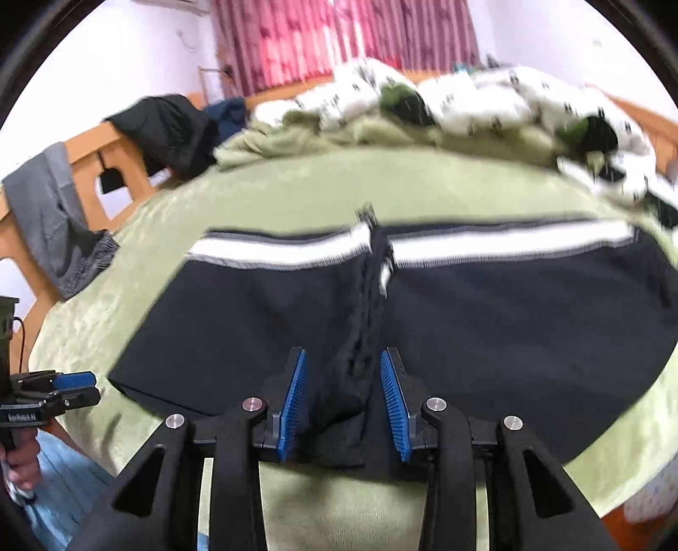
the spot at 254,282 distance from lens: 24.5cm.
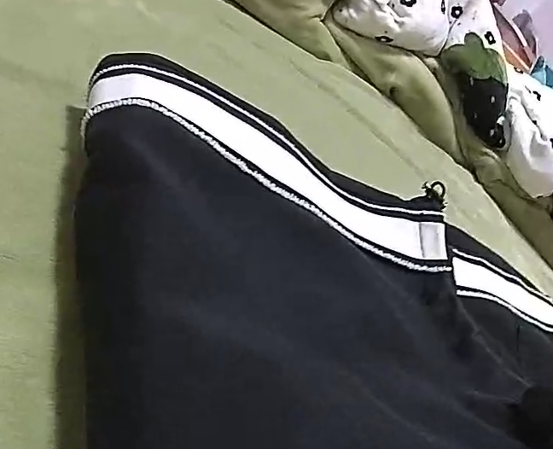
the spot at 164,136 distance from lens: 23.2cm.
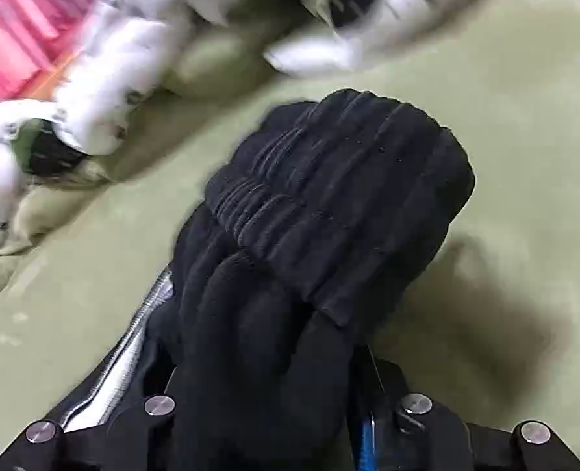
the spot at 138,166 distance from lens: 62.4cm.
